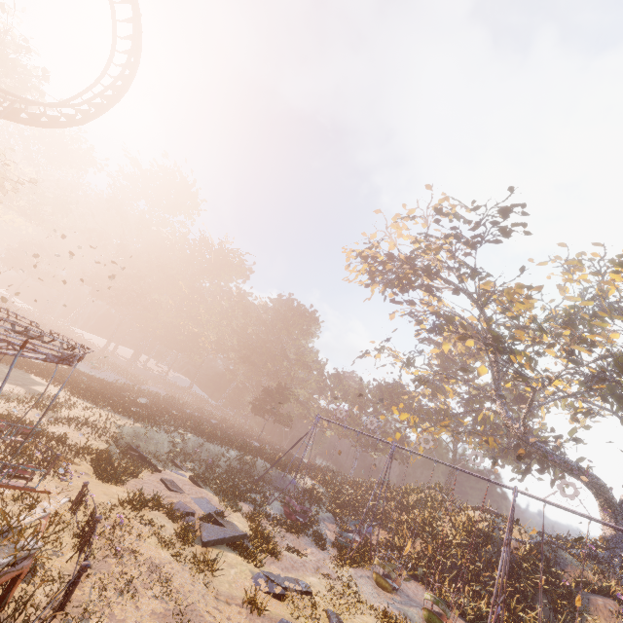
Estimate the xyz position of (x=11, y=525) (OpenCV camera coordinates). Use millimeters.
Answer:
(-5295, 3767, 5492)

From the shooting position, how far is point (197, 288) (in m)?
64.2

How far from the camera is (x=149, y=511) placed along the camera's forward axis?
34.6 ft

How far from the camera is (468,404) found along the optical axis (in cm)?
5081

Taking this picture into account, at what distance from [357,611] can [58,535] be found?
9885mm

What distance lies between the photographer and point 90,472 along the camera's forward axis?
1163cm

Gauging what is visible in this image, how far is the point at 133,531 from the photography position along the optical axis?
8.84m

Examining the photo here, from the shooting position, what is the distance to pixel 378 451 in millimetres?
49688

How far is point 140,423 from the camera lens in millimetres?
20562

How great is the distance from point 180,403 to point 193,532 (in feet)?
129

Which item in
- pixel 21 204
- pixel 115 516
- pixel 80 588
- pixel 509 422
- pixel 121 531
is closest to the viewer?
pixel 80 588

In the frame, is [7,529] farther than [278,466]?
No

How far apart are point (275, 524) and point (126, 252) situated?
56.4 meters

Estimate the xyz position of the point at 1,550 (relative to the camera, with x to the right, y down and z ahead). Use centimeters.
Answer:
(-501, 386, 504)

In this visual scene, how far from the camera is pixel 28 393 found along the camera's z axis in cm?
1741

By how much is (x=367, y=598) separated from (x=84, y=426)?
15.3 m

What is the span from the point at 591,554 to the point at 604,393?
1098cm

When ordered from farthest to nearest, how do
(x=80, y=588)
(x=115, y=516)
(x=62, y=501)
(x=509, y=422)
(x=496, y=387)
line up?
(x=496, y=387)
(x=509, y=422)
(x=115, y=516)
(x=62, y=501)
(x=80, y=588)

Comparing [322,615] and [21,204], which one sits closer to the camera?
[322,615]

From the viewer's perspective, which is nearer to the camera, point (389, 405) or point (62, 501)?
point (62, 501)

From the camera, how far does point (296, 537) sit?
16.5 m

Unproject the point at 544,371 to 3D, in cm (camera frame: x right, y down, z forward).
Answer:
(1600, 411, 2138)

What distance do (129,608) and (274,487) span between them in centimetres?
2092
